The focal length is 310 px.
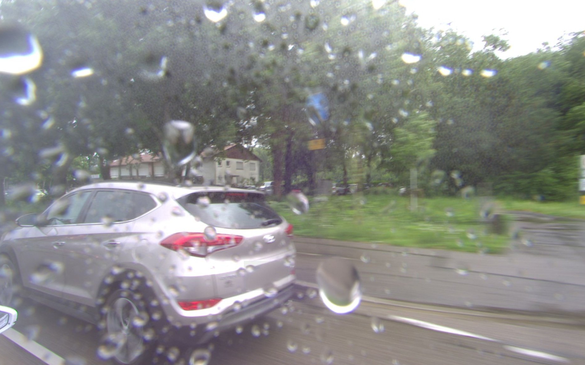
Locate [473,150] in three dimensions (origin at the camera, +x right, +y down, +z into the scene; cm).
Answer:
(1368, -230, 2350)

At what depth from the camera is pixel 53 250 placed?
3.30m

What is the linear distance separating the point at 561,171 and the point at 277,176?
18.8m

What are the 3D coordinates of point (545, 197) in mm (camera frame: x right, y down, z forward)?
(16506, 939, 20312)

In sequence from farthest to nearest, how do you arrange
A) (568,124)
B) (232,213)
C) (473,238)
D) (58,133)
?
1. (568,124)
2. (58,133)
3. (473,238)
4. (232,213)

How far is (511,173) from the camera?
2278 cm

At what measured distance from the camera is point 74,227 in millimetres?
3366

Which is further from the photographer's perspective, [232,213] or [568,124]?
[568,124]

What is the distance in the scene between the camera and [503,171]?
22.8 m

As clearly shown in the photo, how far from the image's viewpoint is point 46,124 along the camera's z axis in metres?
17.9

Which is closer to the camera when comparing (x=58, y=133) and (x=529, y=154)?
(x=58, y=133)

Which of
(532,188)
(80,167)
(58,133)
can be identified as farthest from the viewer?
(80,167)

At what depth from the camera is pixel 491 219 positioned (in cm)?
802

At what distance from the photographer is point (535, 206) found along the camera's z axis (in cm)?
1740

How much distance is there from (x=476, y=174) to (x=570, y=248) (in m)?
17.5

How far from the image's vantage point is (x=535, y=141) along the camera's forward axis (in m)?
20.5

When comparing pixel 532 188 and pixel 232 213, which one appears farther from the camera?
pixel 532 188

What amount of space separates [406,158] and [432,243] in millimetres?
8935

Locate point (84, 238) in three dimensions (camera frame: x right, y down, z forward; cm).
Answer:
(-208, 54, 309)

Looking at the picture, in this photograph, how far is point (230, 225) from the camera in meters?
2.38

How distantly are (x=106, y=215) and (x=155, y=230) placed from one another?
2.73ft

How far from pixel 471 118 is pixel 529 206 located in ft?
27.8

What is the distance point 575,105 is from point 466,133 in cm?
1652
